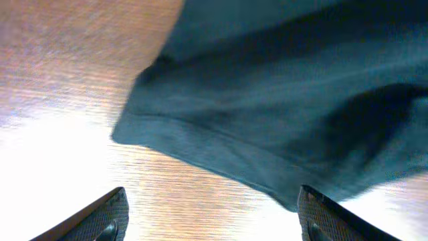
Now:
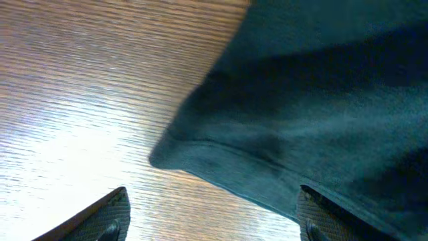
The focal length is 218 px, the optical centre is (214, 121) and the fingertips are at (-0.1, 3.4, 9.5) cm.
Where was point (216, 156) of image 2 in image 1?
[170, 130]
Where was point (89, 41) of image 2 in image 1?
[49, 34]
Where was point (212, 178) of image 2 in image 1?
[169, 151]
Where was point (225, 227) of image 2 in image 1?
[186, 196]
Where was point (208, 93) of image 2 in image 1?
[157, 74]
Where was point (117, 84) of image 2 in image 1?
[78, 71]
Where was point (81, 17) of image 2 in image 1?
[40, 13]
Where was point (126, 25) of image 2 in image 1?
[81, 20]
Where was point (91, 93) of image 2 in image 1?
[56, 81]
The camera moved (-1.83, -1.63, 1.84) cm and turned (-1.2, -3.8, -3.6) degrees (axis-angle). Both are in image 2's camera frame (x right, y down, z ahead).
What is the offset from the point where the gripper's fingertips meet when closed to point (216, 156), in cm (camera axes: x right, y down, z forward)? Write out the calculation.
In image 1: (170, 130)
Lens distortion: small
Without the rotation = (170, 130) rotated by (1.2, 3.8, 3.6) degrees = (185, 123)
Shift in y = 123 - 156 = -33 px
Pixels from centre = 123 - 121 = 2 px
Depth = (focal length × move down - pixels from centre × move ahead) / shift = (218 × (-1.63) - 2 × 1.84) / (-33) = (-355.34 - 3.68) / (-33) = -359.02 / (-33) = 10.9 cm
Right of the camera = (x - centre x) × depth / focal length = (216 - 214) × 10.9 / 218 = 0.1 cm
Down from the camera = (y - centre y) × depth / focal length = (156 - 121) × 10.9 / 218 = 1.8 cm
From the fingertips = (right, down, depth) - fingertips = (0.1, 1.8, 10.9) - (-0.1, 3.4, 9.5) = (0.2, -1.6, 1.4) cm
Between the fingers? no
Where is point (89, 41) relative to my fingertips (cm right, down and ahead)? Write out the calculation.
In image 1: (49, 34)
Lens distortion: small
Without the rotation = (49, 34) rotated by (1.2, 3.8, 3.6) degrees = (75, 23)
Shift in y = 23 - 41 = -18 px
Pixels from centre = 23 - 121 = -98 px
Depth = (focal length × move down - pixels from centre × move ahead) / shift = (218 × (-1.63) - (-98) × 1.84) / (-18) = (-355.34 - (-180.32)) / (-18) = -175.02 / (-18) = 9.7 cm
Right of the camera = (x - centre x) × depth / focal length = (89 - 214) × 9.7 / 218 = -5.6 cm
Down from the camera = (y - centre y) × depth / focal length = (41 - 121) × 9.7 / 218 = -3.6 cm
From the fingertips = (right, down, depth) - fingertips = (-5.6, -3.6, 9.7) - (-0.1, 3.4, 9.5) = (-5.5, -7.0, 0.2) cm
Between the fingers? no
